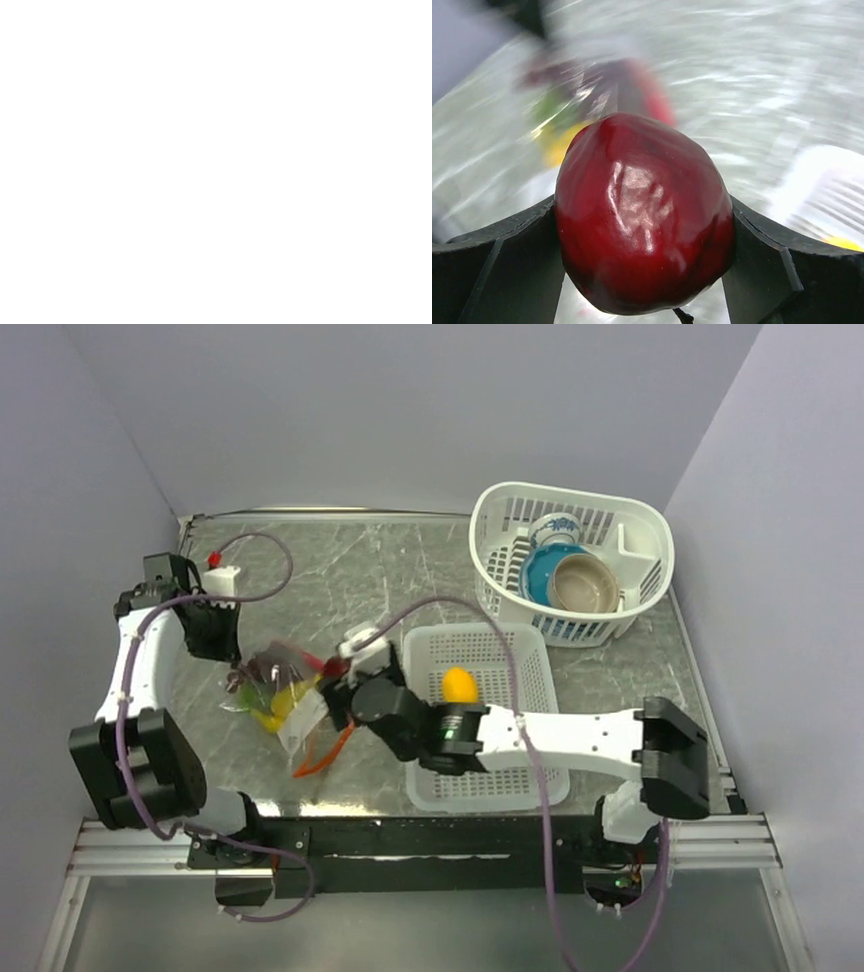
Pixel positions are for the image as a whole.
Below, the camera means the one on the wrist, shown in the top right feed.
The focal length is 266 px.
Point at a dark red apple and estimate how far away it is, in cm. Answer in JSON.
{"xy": [642, 216], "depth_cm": 8.2}
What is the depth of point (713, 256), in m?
0.092
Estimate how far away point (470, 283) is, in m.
0.062
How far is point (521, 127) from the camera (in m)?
0.418
